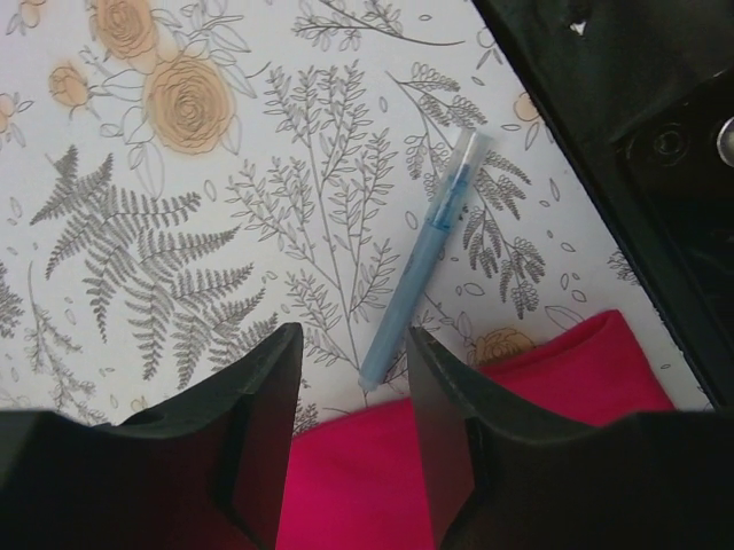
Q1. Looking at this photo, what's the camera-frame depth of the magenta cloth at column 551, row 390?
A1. 0.176m

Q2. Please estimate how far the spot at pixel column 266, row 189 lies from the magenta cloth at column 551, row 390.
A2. 0.143m

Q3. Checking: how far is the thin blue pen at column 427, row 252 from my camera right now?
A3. 0.180m

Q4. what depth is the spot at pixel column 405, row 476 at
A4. 0.215m

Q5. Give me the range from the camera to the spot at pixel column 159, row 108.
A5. 0.192m

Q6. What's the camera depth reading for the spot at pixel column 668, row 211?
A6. 0.169m

